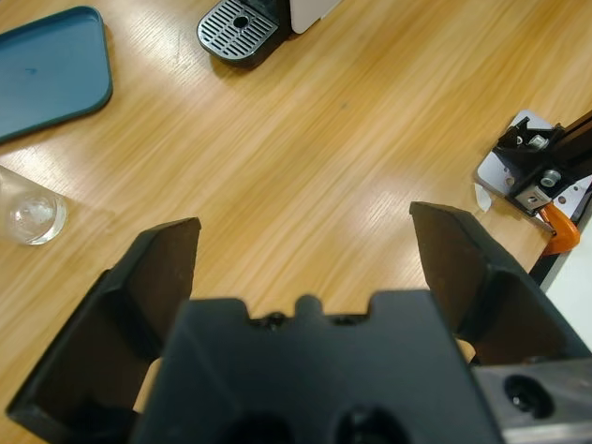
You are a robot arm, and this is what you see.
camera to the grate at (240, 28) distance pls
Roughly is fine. about 35 cm
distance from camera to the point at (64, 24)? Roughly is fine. about 39 cm
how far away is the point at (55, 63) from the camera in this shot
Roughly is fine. about 37 cm
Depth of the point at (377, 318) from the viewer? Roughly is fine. about 5 cm
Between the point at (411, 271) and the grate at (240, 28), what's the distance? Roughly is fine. about 35 cm
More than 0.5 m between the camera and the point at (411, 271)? no
